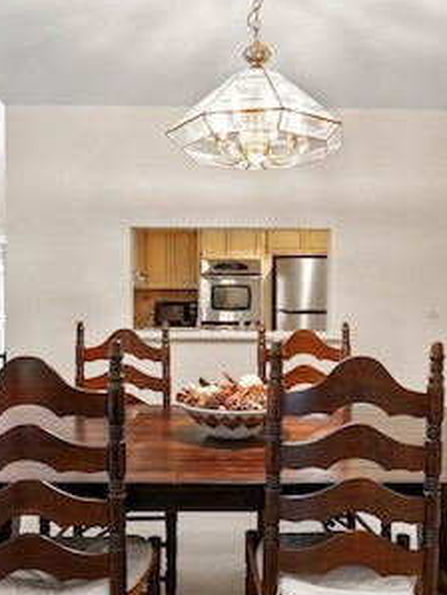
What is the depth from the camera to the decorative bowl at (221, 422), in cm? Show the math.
Edges: (177, 406), (266, 412)
Actual span across the view ≈ 29.7 cm
Span in pixels = √((266 − 177)² + (412 − 406)²) = 89 px
Focal length ≈ 630 px
Depth = focal length × actual span ÷ span in pixels = 630 × 29.7 ÷ 89 = 210.2 cm
